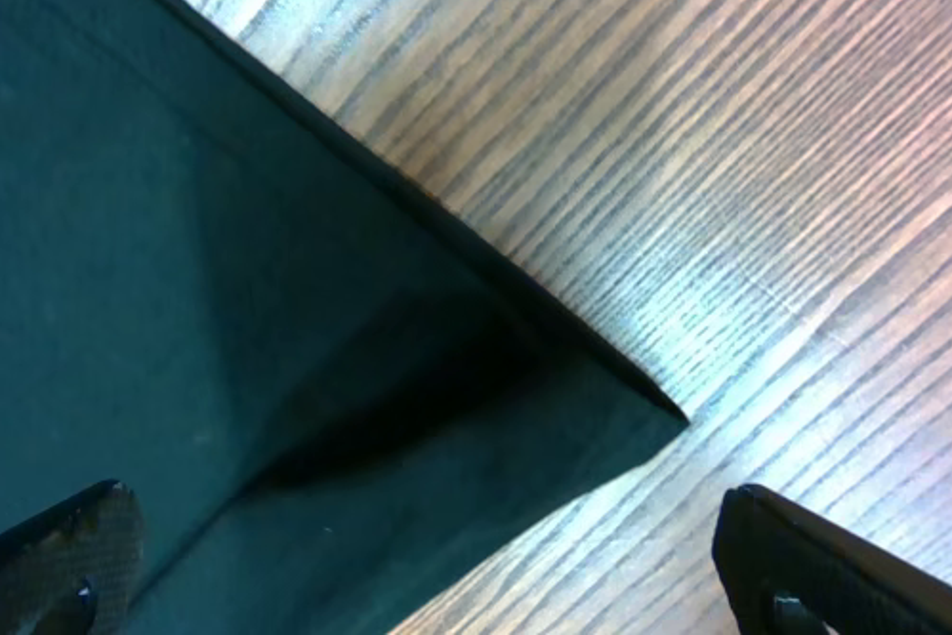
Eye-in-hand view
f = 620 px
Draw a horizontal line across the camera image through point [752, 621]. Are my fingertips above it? yes
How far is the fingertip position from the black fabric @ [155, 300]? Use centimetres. 10.6cm
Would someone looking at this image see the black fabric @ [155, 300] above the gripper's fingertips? yes
